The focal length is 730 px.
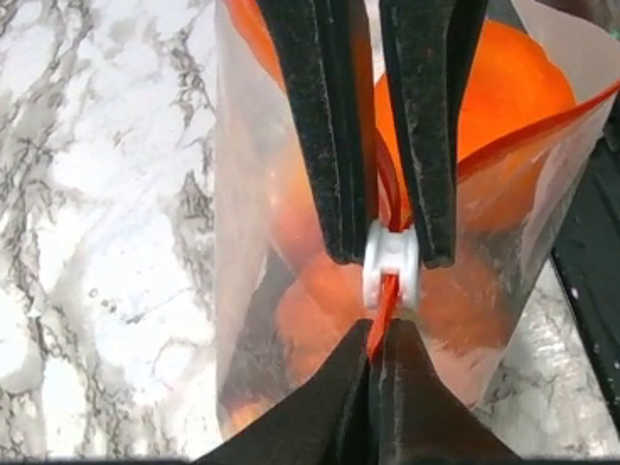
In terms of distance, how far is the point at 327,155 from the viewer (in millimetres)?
116

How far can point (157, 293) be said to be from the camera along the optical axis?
0.460 m

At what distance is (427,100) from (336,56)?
0.049 ft

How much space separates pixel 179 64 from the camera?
1.863 feet

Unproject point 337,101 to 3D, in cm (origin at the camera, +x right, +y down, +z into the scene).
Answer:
(0.5, -2.0, 11.2)

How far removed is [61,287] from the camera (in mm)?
477

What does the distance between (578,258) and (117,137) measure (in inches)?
12.92

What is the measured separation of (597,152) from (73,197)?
0.347 meters

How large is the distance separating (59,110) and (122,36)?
8.0cm

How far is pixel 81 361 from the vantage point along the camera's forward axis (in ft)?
1.462

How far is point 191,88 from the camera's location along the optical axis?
0.552 m

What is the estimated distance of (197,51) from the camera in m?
0.572

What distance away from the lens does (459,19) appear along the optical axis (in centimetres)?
12.2

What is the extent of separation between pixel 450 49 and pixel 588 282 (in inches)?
12.64

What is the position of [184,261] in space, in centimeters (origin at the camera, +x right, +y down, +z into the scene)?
(-7.6, 1.8, 46.9)

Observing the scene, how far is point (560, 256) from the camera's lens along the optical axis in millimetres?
414

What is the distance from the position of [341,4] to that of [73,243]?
42.0 cm

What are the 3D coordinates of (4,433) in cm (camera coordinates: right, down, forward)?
(-16.7, 11.2, 43.0)
